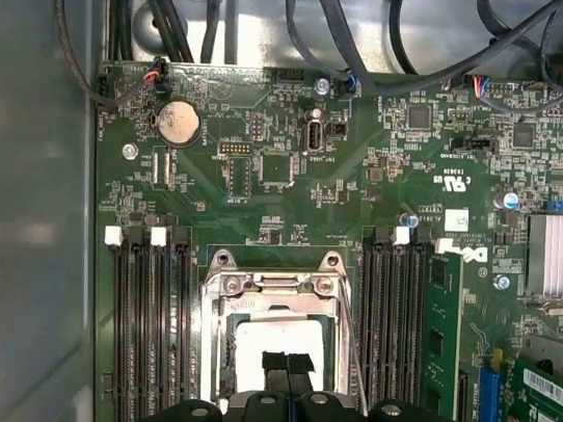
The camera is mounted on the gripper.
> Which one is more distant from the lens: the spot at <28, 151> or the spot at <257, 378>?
the spot at <257, 378>
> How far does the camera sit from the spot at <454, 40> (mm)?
approx. 234 millimeters
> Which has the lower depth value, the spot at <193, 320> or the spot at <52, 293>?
the spot at <52, 293>
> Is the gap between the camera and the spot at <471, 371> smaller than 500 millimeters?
yep
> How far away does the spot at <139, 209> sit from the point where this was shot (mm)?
approx. 203 millimeters
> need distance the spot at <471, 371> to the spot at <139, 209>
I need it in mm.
approx. 197 millimeters
